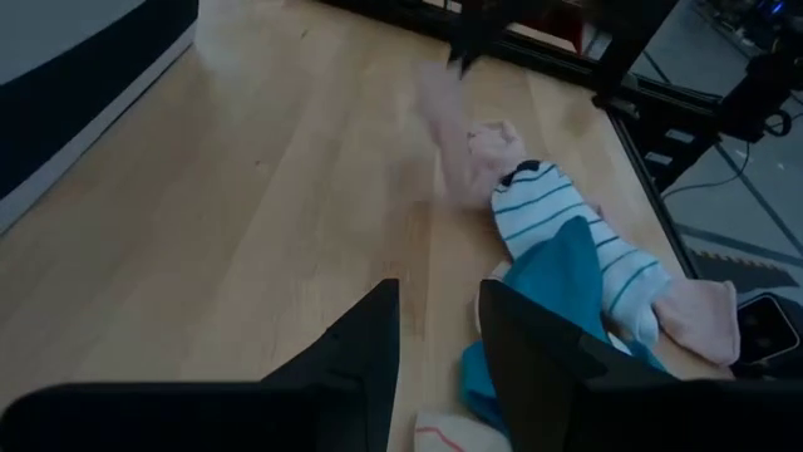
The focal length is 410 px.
Camera distance of the cloth at (447, 432)? In centimeters, please.
22.0
Camera distance of the pink garment at (695, 306)? In centimeters, please.
32.9
Camera distance of the small white striped garment at (533, 205)? In centimeters, please.
33.8
In the left-right direction, how far is the small white striped garment at (533, 205) from the fingers? In centimeters, please. Count right as positive.
9.7
For pointing straight at the cloth at (447, 432), is the needed shift up or down in the camera frame?
down
Tell me which way, left or right, the TCP should go for the cloth at (447, 432).
right
Shift the hand to face the pink garment at (695, 306): how much over and up or down? In centimeters, please. Positive means right and up.
(22.8, -11.7)
